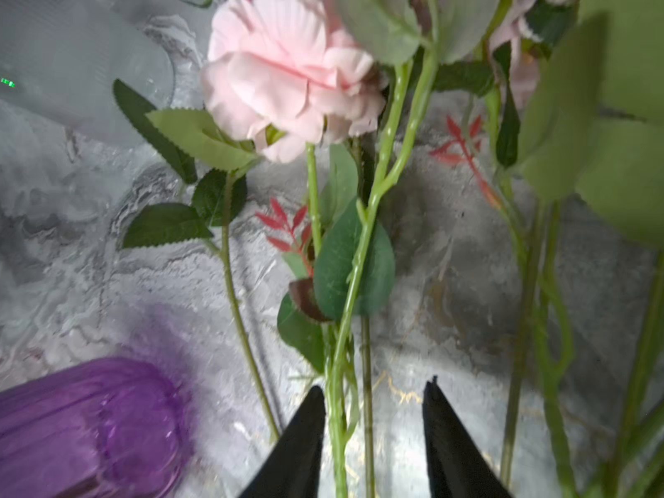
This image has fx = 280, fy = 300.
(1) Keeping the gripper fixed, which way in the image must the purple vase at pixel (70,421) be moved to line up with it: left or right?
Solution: right
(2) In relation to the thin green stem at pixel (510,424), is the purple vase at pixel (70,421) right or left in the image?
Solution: left
